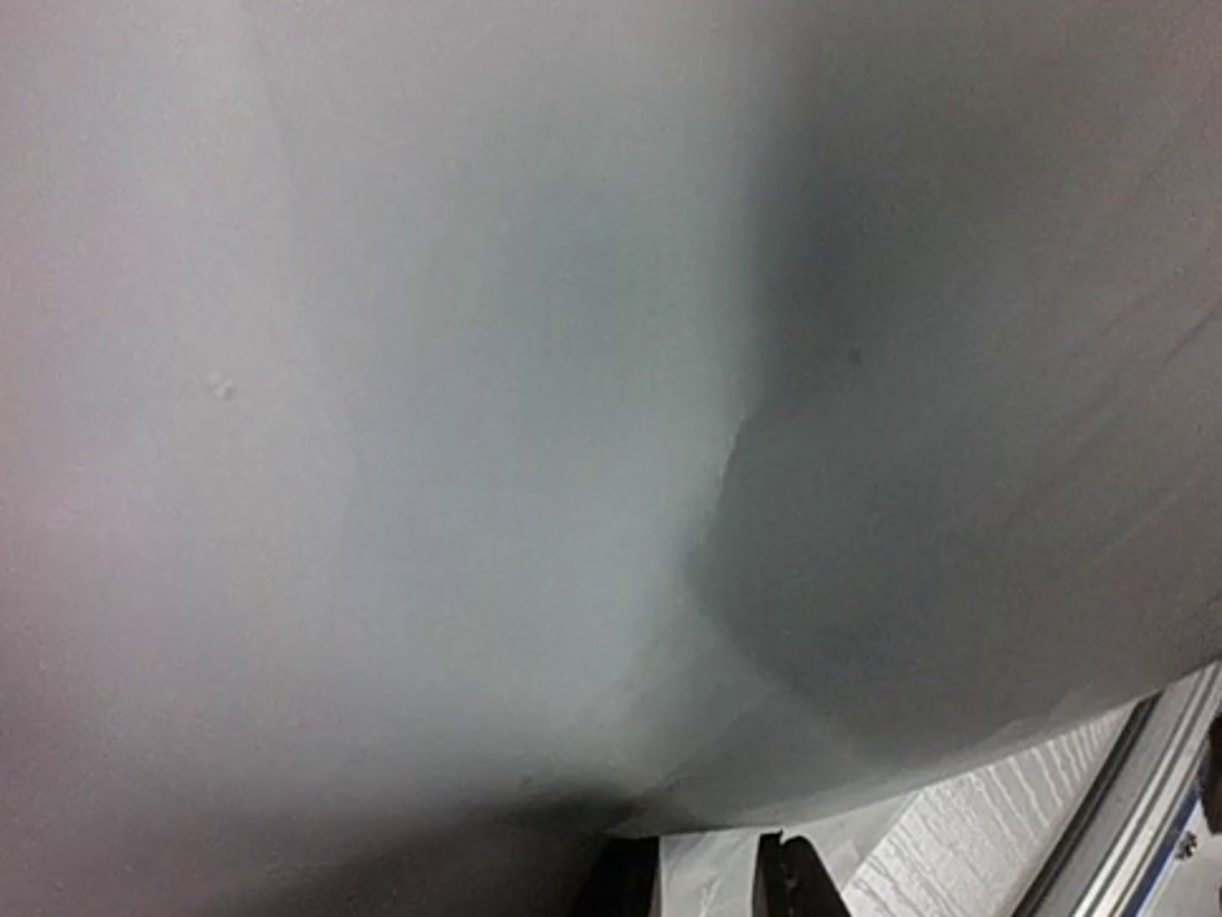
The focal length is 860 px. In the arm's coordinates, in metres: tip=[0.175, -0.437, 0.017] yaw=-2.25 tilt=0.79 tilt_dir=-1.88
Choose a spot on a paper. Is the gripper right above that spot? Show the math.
Paper: pixel (690, 347)
Where the gripper would land: (667, 831)
Error right in the image ~ 0.004 m
Error up in the image ~ 0.060 m
Image right, in the arm's axes = (cos(yaw), sin(yaw)) = (cos(-2.25), sin(-2.25)) = (-0.628, -0.778)
Image up, in the arm's axes = (-sin(yaw), cos(yaw)) = (0.778, -0.628)
Move = error right * image right + error up * image up = 0.004 * (-0.628, -0.778) + 0.060 * (0.778, -0.628) = (0.044, -0.041) m
Target = tip + move = (0.175, -0.437) + (0.044, -0.041) = (0.219, -0.478) m
Distance to move = sqrt(0.044**2 + (-0.041)**2) = 0.060 m
Lined up (within 0.02 m)? 0.060 >= 0.02, so no
